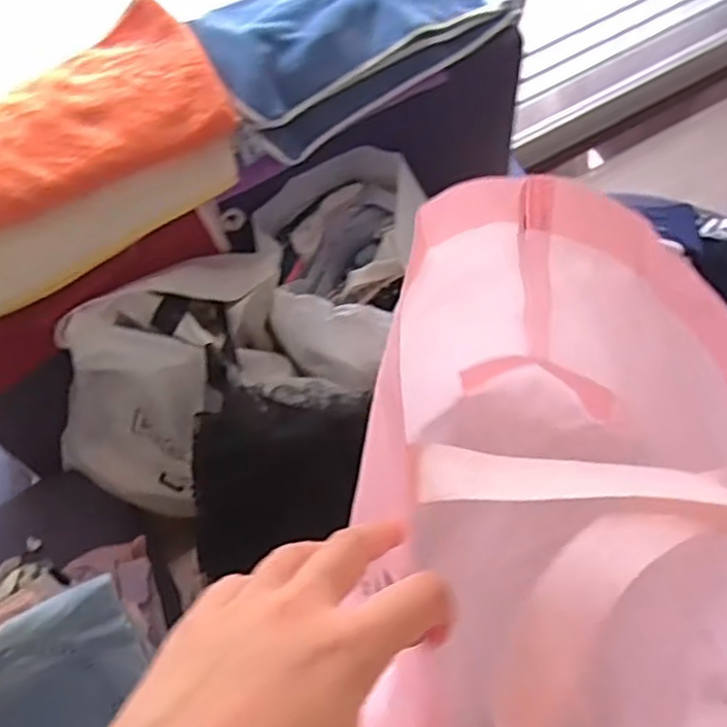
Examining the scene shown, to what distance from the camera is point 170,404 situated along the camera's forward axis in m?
0.729

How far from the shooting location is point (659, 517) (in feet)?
0.695

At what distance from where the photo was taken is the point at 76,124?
0.646 metres

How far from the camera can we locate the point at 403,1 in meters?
0.736

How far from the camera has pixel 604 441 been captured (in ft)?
1.575

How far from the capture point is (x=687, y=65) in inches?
70.38

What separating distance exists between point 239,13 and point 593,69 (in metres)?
1.271

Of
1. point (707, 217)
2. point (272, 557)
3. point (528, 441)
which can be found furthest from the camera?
point (707, 217)

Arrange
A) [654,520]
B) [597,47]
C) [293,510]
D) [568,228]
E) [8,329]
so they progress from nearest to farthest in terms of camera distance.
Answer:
[654,520] < [568,228] < [293,510] < [8,329] < [597,47]

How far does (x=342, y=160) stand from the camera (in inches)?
33.10

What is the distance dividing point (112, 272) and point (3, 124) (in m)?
0.163

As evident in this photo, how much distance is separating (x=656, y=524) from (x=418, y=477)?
8.9cm

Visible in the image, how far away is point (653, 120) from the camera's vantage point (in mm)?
1899

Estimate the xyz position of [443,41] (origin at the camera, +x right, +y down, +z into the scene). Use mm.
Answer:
(82, -334, 748)

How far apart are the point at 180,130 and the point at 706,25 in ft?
4.960

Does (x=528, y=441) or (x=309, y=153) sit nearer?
(x=528, y=441)

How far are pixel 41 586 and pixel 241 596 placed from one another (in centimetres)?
49.6

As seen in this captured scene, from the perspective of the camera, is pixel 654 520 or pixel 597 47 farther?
pixel 597 47

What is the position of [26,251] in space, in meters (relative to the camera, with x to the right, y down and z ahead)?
(-0.319, -0.105, 0.652)

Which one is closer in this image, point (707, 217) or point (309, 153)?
point (309, 153)

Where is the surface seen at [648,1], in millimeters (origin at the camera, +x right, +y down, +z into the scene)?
(655, -833, 1678)

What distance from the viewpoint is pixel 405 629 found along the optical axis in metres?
0.223

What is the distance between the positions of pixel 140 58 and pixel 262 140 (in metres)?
0.136
